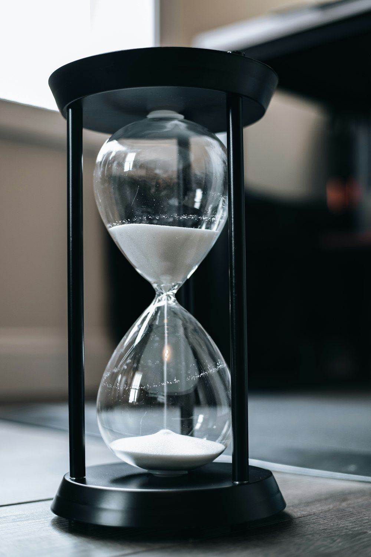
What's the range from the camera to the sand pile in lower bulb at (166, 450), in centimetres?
It's about 54 cm away.
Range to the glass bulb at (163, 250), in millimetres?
Somewhere near 545 mm.
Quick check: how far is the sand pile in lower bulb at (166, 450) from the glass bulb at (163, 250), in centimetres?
I get 11 cm.
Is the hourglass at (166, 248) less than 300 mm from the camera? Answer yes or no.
No
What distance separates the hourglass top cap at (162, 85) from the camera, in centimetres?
The depth is 53 cm.
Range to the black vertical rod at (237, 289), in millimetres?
Its depth is about 537 mm.
